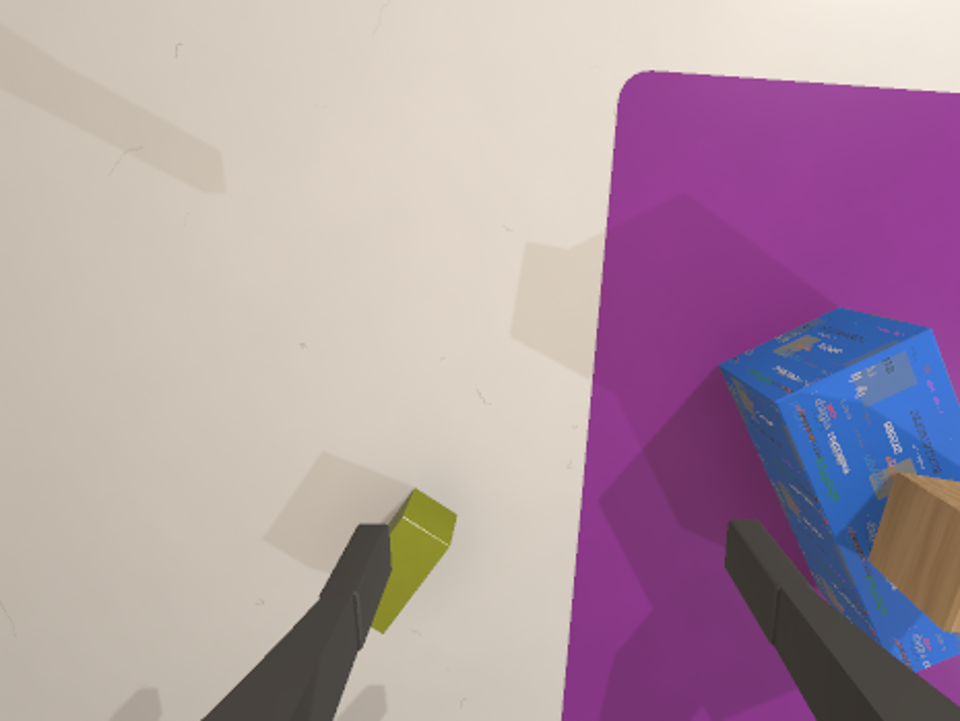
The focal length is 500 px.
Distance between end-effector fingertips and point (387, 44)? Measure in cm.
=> 22 centimeters.
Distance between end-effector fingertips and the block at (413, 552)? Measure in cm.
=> 13 centimeters.
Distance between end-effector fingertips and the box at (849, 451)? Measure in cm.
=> 14 centimeters.
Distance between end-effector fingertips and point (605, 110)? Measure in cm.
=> 19 centimeters.
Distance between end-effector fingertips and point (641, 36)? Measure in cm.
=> 22 centimeters.
